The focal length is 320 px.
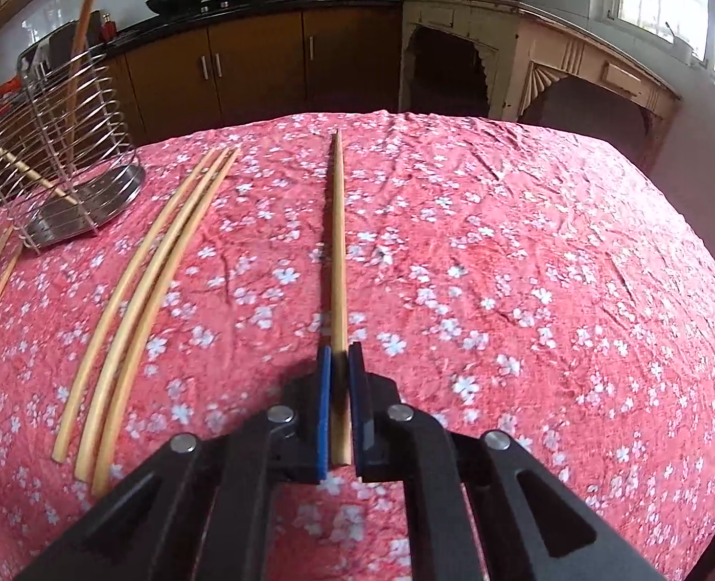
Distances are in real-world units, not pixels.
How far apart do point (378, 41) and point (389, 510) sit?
1.41 meters

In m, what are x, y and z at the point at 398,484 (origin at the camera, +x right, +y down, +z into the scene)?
(0.016, 0.072, 0.100)

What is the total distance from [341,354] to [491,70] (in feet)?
2.31

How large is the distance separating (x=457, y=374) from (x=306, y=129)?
0.25 m

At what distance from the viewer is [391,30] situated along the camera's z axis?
0.95 m

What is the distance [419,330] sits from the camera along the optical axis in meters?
0.14

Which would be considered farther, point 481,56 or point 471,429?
point 481,56

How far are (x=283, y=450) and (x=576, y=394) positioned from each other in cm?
13.6

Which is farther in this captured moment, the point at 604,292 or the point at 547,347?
the point at 604,292

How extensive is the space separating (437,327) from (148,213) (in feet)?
0.70

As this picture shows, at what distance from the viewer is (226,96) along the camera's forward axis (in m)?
1.04

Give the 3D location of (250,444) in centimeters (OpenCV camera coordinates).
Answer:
(-2.5, 3.8, 6.7)

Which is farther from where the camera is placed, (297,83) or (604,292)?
(297,83)

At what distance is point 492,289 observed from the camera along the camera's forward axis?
159 millimetres

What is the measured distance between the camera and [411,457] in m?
0.07

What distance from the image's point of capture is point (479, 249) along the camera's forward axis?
7.05 inches

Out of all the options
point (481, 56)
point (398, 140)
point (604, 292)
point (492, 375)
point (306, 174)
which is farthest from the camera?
point (481, 56)

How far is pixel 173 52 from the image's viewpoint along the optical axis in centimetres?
80.9

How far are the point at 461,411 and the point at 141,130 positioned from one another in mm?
1555

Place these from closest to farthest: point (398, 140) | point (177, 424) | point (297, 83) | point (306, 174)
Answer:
point (177, 424) → point (306, 174) → point (398, 140) → point (297, 83)

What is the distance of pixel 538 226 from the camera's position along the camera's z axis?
0.20 meters

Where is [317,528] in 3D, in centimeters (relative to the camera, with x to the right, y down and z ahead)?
(-1.3, 8.6, 8.9)

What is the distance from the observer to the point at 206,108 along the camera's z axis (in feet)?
3.47
